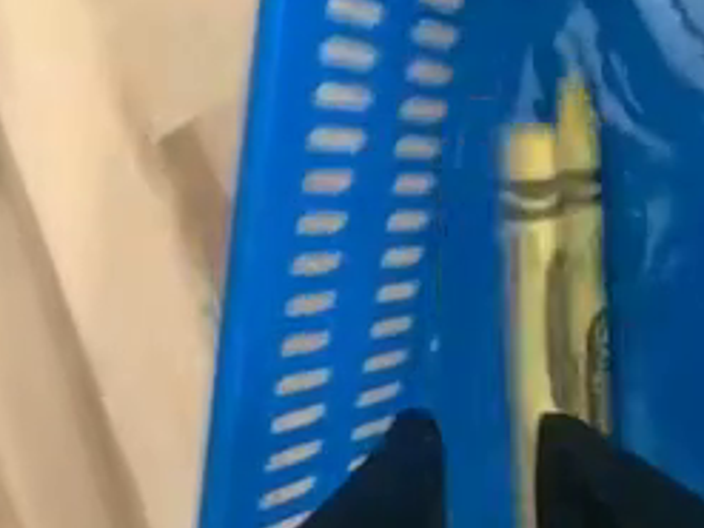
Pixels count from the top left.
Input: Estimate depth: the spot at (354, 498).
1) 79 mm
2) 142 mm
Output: 1
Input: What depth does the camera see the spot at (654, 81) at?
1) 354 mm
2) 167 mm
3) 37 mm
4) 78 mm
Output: 2
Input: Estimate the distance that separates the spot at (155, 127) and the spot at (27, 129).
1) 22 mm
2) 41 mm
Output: 2
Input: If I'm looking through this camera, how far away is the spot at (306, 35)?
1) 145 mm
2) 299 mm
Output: 1
